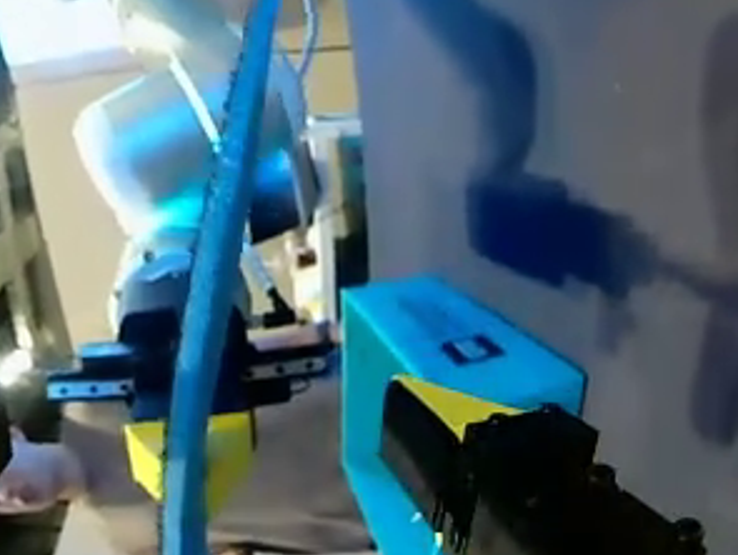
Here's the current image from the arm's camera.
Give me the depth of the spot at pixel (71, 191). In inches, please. about 83.6 in
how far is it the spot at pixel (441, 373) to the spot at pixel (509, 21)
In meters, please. about 0.343 m
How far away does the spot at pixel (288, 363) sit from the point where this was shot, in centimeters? about 24.5 cm
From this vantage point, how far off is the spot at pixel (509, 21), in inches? about 18.9 in
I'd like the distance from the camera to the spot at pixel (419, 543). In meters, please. about 0.636 m
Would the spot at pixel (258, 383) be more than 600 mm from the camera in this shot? no
